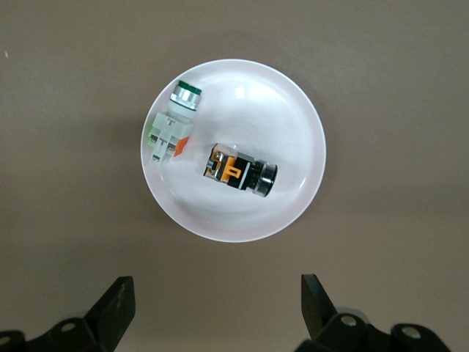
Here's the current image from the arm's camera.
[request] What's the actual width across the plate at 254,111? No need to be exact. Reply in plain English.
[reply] Probably around 18 cm.
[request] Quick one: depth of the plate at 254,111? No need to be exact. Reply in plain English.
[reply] Depth: 28 cm.
